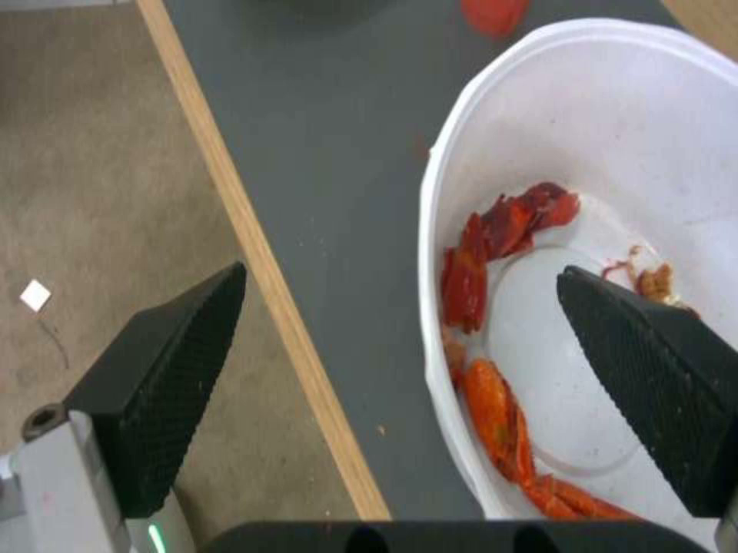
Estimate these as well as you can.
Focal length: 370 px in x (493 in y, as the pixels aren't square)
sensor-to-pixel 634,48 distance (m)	0.208
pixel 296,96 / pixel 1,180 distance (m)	1.259
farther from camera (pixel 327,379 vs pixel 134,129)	pixel 134,129
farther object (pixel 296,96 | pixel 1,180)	pixel 1,180
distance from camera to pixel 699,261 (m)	0.243
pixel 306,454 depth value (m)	0.942
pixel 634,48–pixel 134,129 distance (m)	1.292
